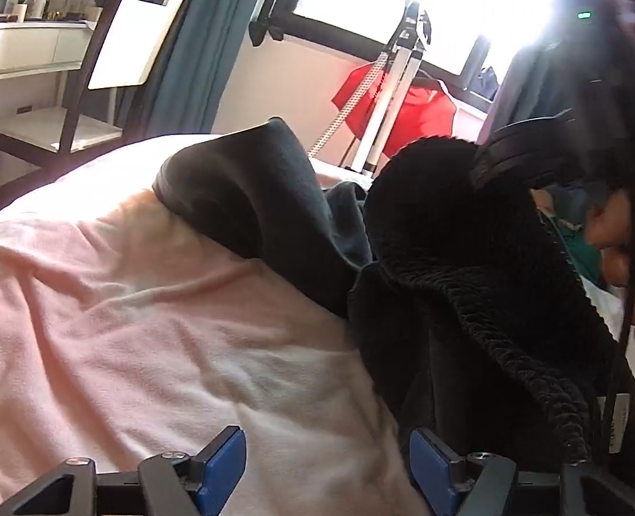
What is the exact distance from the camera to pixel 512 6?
1498 mm

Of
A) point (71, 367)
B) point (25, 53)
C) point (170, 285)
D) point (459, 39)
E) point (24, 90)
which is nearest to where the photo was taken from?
point (71, 367)

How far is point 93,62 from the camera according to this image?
97.4 cm

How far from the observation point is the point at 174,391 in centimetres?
22.0

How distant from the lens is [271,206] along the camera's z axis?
36.5cm

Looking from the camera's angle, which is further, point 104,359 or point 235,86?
point 235,86

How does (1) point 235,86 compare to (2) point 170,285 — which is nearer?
(2) point 170,285

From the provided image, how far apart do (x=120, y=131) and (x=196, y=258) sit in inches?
49.36

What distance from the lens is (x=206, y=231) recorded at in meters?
0.384

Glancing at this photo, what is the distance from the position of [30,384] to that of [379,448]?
8.02 inches

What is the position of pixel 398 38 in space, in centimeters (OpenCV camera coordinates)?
(20.9, -60.3, 106.8)

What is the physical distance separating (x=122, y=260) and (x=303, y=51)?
1515 mm

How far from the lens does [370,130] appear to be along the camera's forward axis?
1168 mm

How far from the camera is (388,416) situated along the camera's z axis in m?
0.273

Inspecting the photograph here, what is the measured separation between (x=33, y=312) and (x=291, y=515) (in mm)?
189

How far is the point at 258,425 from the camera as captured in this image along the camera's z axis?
22.7 cm

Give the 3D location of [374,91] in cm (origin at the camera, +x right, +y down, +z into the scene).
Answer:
(16.6, -50.5, 124.2)

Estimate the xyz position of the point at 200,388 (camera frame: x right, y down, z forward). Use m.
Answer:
(-0.066, 0.072, 0.231)

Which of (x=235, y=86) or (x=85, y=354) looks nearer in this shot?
(x=85, y=354)

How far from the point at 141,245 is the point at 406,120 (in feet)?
3.760

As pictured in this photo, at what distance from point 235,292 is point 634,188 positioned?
0.273 m

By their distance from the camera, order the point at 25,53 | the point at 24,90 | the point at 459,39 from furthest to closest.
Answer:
the point at 459,39
the point at 24,90
the point at 25,53

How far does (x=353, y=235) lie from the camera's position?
14.77 inches
